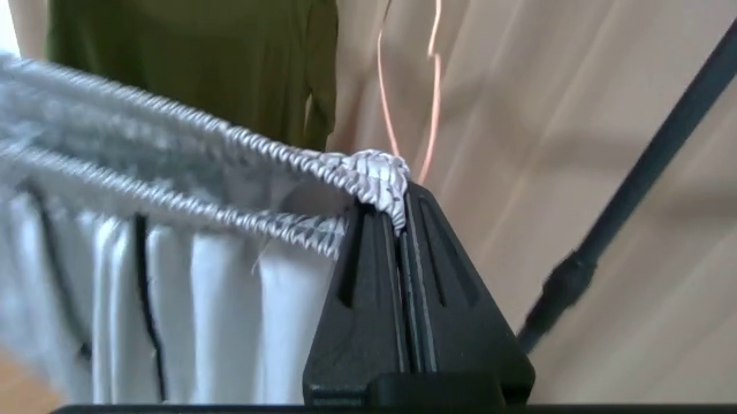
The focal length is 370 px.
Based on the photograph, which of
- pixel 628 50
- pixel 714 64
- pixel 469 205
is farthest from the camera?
pixel 469 205

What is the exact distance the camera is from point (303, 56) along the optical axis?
65.5cm

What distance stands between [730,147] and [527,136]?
0.240 m

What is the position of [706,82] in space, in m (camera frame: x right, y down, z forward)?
(0.228, -0.084, 0.246)

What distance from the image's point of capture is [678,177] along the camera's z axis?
504 mm

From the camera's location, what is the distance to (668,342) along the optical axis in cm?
61.8

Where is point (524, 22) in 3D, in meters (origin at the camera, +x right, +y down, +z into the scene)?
(0.211, -0.246, 0.490)

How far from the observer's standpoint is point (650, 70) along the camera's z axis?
461mm

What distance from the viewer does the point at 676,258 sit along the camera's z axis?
552 millimetres

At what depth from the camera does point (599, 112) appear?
0.505 meters

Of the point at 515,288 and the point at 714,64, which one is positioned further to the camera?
the point at 515,288

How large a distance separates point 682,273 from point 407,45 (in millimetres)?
545

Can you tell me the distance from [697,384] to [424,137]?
0.639 metres

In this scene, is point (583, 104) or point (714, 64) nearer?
point (714, 64)

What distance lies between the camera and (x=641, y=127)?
19.39 inches

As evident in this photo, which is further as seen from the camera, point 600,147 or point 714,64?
point 600,147

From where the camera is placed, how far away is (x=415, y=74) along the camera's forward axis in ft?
1.910

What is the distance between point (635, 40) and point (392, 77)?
0.325 meters

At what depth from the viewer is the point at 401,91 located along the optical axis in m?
0.604

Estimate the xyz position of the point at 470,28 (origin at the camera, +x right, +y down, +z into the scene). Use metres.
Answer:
(0.147, -0.252, 0.520)

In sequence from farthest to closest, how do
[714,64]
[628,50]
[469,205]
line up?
[469,205] → [628,50] → [714,64]

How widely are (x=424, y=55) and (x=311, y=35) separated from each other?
0.200 m

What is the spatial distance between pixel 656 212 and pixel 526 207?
0.578 feet
